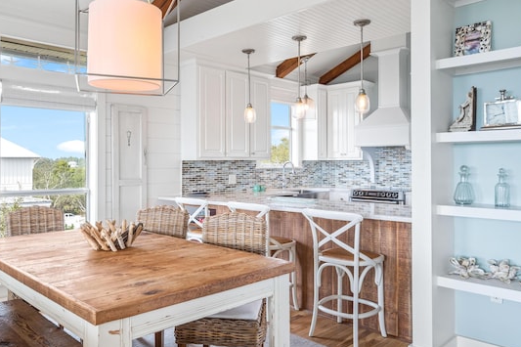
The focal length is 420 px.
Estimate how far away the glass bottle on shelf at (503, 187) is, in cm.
248.6
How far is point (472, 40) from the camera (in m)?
2.574
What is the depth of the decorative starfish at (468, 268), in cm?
259.6
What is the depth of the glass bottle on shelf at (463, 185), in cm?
262.8
